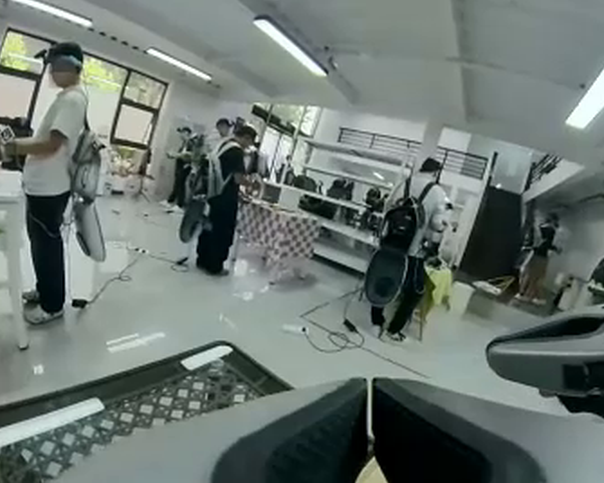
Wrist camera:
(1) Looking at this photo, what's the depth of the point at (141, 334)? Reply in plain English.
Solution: Estimated at 1.65m.
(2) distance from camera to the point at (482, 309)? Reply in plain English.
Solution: Estimated at 3.31m.
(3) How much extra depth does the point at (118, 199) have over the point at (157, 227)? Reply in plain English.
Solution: by 1.19m
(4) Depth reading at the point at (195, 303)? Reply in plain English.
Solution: About 2.21m from the camera.
